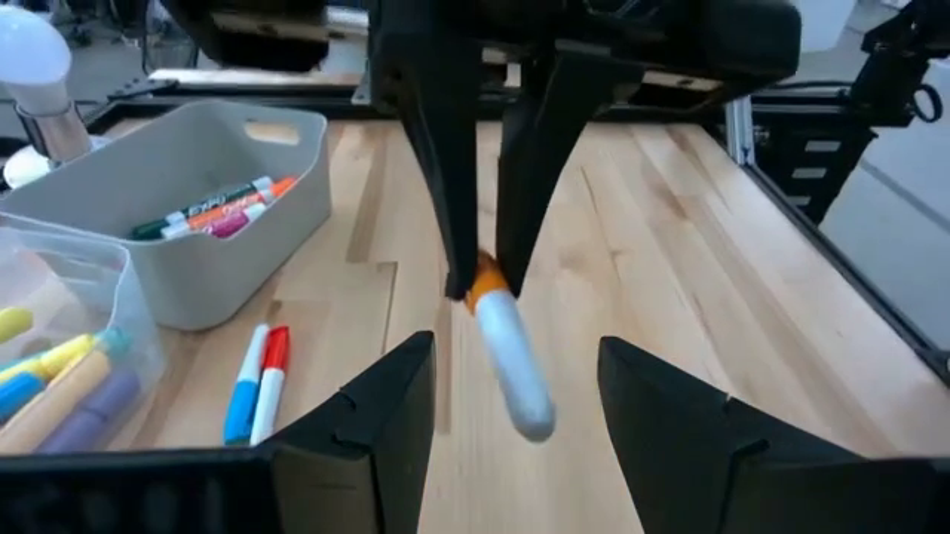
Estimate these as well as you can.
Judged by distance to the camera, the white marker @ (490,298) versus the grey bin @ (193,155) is closer.
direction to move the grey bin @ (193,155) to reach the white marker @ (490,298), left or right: right
